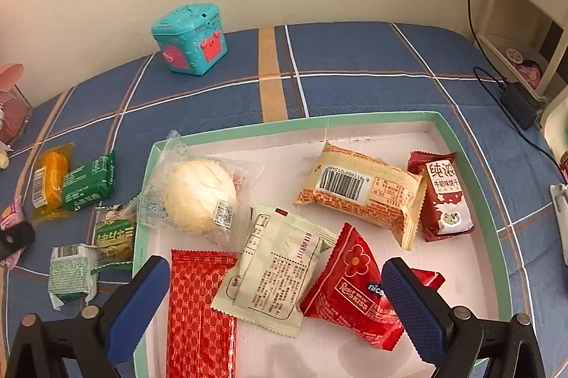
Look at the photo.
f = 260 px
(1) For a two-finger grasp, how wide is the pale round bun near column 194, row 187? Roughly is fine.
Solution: About 6 cm
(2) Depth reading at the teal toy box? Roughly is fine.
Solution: About 27 cm
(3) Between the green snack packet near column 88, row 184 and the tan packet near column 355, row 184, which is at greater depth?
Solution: The green snack packet
